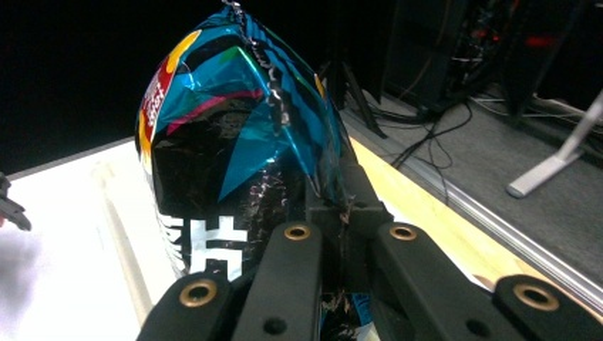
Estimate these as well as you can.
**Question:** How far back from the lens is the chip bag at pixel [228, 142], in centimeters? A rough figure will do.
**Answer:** about 10 cm

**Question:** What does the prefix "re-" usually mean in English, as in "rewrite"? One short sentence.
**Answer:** It usually means "again" or "back".

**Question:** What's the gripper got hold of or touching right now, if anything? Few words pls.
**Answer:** a shiny, colorful snack bag

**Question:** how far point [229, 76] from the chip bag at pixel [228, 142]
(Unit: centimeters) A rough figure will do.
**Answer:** about 2 cm

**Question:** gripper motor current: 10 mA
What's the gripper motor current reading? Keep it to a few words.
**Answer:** 10 mA

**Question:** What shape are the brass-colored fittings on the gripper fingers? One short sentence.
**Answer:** They're round, like small rings.

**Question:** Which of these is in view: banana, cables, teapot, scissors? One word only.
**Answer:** Cables

